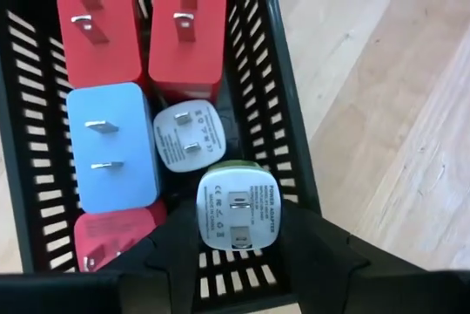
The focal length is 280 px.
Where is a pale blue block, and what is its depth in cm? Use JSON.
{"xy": [119, 188], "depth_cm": 10.0}
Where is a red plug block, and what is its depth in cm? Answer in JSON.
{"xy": [185, 70], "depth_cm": 10.4}
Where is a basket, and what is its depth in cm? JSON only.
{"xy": [40, 171], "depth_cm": 12.0}
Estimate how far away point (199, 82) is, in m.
0.105
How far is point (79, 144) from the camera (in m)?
0.099
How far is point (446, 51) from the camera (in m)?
0.167
